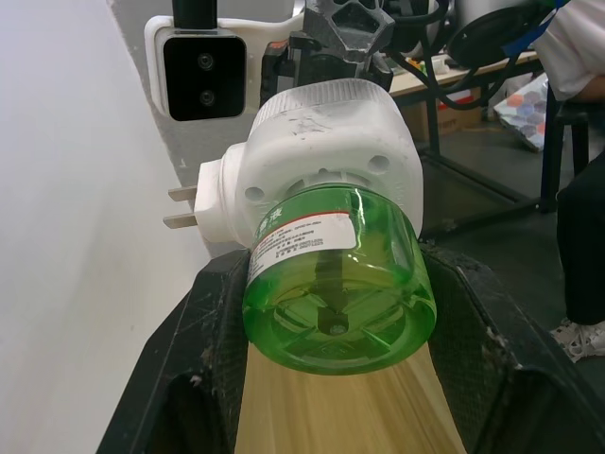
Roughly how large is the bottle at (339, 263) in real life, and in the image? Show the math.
Actual size ≈ 4.5 cm
Edge pixels: (339, 183), (339, 374)
Size in pixels = 374 - 183 = 191 px
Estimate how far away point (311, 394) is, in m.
0.354
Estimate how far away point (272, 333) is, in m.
0.081
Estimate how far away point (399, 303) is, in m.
0.074
